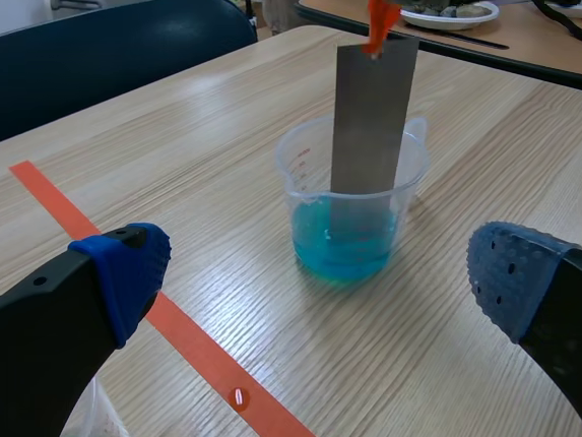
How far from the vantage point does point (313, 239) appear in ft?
0.846

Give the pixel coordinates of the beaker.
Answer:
[350, 210]

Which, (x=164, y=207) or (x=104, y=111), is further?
(x=104, y=111)

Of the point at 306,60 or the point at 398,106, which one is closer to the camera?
the point at 398,106

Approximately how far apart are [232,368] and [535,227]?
256mm

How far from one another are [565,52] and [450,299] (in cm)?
50.5

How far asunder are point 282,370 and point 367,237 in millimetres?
95

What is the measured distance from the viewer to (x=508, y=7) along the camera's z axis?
28.83 inches

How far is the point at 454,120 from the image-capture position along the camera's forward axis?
44.2cm

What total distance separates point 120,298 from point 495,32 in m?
0.732

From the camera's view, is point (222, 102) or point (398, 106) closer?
point (398, 106)

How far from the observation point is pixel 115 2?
6.285ft

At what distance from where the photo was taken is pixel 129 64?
22.01 inches

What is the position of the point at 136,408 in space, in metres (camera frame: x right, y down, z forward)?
(-0.086, 0.106, 0.220)

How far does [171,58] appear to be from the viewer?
0.592 m

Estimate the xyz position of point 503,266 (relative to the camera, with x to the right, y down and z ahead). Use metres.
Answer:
(0.051, 0.012, 0.096)

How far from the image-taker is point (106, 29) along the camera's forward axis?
0.549m

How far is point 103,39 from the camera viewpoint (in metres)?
0.544

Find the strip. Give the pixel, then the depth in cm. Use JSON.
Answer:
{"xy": [370, 114], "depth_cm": 22.4}
